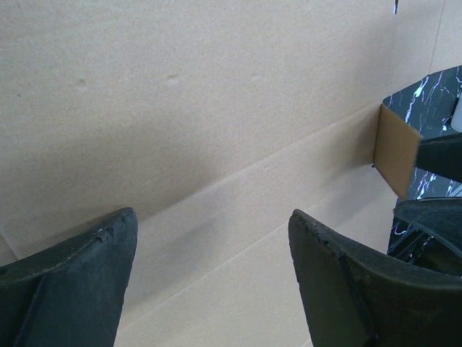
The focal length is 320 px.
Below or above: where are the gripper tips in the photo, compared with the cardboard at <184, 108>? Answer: In the photo, the gripper tips are below the cardboard at <184, 108>.
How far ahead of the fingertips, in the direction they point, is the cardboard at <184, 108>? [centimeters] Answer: About 3.4 cm, forward only.
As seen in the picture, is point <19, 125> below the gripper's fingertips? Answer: No.
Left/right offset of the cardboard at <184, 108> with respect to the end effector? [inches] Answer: It's 0.5 in to the left.
